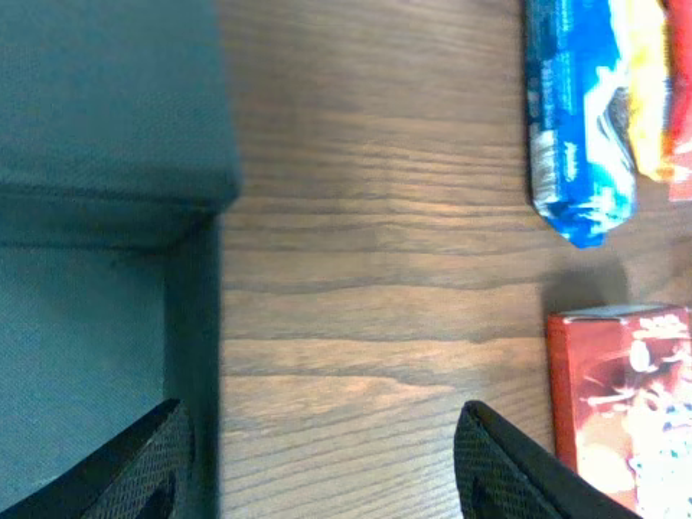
For alignment with the box at (623, 346), what lateral step should the arm take (inches)? Reply in plain English. Roughly 5.5 in right for the box at (623, 346).
how do i move the hand so it points straight at the blue packet at (581, 170), left/right and up/down
In inches, please. Reply in plain English. 4.8 in right and 0.6 in up, roughly.
Looking down the gripper's axis, how far ahead of the tips is the blue packet at (581, 170) (inches)? Reply in plain English. About 5.6 in.
